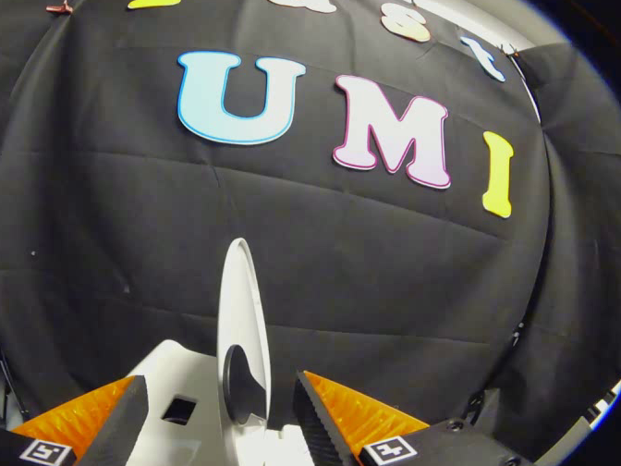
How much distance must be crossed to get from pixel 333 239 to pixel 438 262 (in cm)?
37.3

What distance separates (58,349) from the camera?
0.619 m

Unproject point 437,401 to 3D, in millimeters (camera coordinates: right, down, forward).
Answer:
(582, 732, 930)

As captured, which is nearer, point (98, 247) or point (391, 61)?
point (98, 247)

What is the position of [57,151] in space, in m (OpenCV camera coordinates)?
(-0.716, -0.307, 0.613)

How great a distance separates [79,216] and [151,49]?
66.9 centimetres

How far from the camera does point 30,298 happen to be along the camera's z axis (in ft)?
1.903

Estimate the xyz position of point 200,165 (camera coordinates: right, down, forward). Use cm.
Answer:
(-28.0, -20.7, 72.8)

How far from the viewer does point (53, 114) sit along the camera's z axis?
598 mm

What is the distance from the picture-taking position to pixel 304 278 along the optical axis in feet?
2.632

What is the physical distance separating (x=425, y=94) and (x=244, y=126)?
67.2 cm

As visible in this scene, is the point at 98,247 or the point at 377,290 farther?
the point at 377,290

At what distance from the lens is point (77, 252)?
0.646m

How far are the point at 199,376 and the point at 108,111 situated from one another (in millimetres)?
836

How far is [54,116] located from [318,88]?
83.6cm

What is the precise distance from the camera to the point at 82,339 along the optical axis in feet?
2.120

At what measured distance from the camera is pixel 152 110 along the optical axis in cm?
68.8

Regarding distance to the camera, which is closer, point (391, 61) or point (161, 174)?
point (161, 174)

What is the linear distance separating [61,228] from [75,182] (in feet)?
0.539

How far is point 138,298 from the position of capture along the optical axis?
2.262ft

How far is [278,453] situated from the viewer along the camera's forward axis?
394 millimetres
